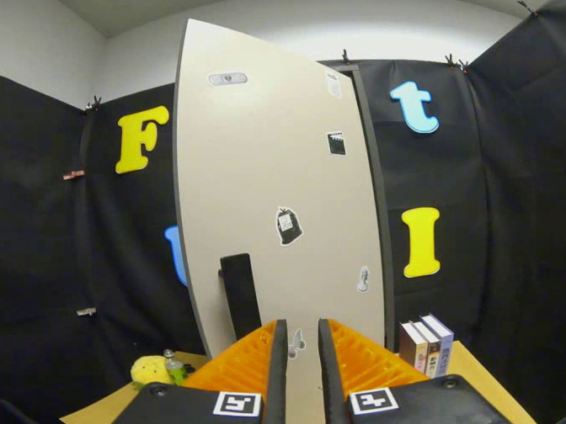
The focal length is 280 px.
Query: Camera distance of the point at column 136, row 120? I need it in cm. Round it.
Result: about 105cm
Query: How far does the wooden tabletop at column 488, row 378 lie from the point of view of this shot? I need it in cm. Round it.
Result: about 48cm
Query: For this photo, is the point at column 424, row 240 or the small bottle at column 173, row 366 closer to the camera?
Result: the small bottle at column 173, row 366
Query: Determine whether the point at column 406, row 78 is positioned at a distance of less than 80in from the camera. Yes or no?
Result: yes
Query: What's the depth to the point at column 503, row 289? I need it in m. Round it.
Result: about 0.86m
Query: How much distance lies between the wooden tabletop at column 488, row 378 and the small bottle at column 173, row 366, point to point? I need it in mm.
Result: about 917mm
